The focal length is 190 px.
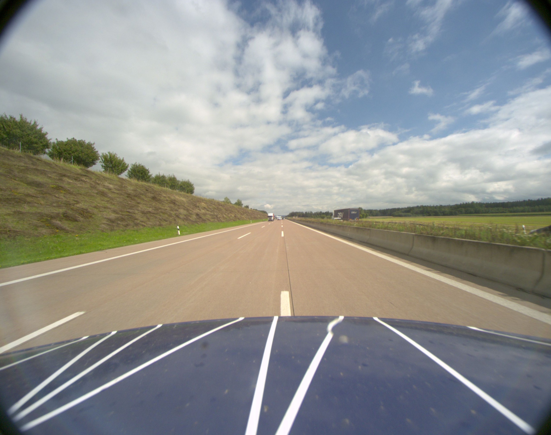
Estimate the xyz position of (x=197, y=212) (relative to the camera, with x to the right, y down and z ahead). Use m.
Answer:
(-17.35, -1.62, 42.65)

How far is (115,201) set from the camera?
23.5 metres

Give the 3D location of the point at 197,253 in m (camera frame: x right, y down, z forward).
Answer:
(-4.03, 1.70, 9.85)

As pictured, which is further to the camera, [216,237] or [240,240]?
[216,237]

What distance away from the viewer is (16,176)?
1634cm

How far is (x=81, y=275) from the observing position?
634 centimetres

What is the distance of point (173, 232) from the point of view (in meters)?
24.9

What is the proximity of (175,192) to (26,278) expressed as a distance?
45.6 meters

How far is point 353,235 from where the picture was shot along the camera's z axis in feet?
42.6

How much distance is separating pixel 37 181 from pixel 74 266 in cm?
1710

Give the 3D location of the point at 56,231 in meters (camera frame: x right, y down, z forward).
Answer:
(-15.29, 0.80, 13.42)

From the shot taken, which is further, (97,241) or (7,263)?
(97,241)

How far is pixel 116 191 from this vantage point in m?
26.5

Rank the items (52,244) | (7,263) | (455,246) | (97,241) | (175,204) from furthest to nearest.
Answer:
(175,204) > (97,241) > (52,244) > (7,263) > (455,246)

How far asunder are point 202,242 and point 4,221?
37.6 ft

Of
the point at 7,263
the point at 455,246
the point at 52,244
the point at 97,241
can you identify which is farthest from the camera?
the point at 97,241

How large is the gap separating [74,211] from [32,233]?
4.89m

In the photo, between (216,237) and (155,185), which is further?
(155,185)

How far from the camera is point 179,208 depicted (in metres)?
36.7

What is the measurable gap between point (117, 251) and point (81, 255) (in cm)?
152

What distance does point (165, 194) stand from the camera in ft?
133

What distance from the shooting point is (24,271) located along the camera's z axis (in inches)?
282

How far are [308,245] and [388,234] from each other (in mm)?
4157
